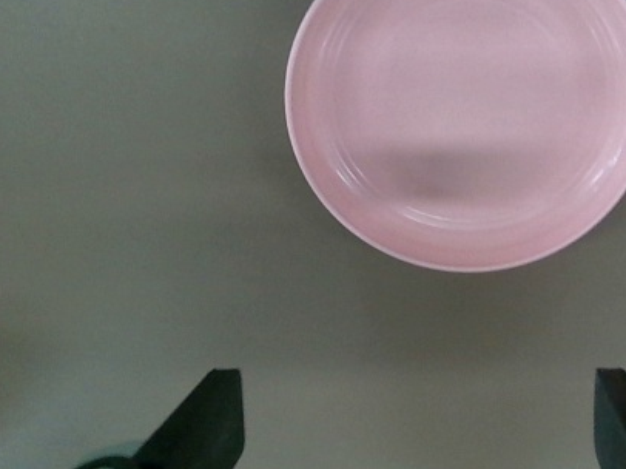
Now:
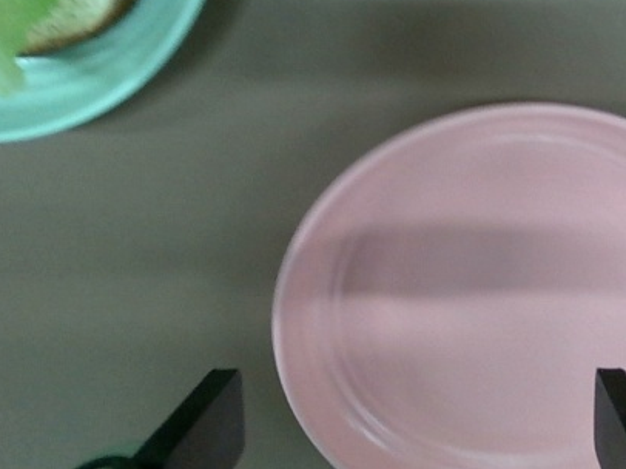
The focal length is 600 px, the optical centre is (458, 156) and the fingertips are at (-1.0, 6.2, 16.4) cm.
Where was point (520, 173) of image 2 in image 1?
out of view
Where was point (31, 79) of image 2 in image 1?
out of view
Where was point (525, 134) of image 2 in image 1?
out of view
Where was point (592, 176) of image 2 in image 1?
out of view
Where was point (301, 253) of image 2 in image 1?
[304, 42]
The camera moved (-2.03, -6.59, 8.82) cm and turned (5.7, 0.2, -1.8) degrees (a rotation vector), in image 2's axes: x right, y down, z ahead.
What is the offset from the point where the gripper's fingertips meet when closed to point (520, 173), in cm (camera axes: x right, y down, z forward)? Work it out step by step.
Match in image 1: out of view, so can't triangulate
Depth ~ 23.2 cm
Right of the camera = (x - centre x) * depth / focal length = (520 - 458) * 23.2 / 600 = 2.4 cm
Down from the camera = (y - centre y) * depth / focal length = (173 - 156) * 23.2 / 600 = 0.7 cm
Offset = (right, down, depth) - fingertips = (2.4, 0.7, 23.2) - (-1.0, 6.2, 16.4) = (3.4, -5.5, 6.8) cm
Would the fingertips close on that exact spot? no
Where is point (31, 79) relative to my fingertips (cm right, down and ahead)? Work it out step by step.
Match in image 1: out of view, so can't triangulate
Depth ~ 22.1 cm
Right of the camera ~ -15.9 cm
Down from the camera ~ -2.9 cm
Offset = (right, down, depth) - fingertips = (-15.9, -2.9, 22.1) - (-1.0, 6.2, 16.4) = (-14.9, -9.1, 5.7) cm
Would the fingertips close on that exact spot? no
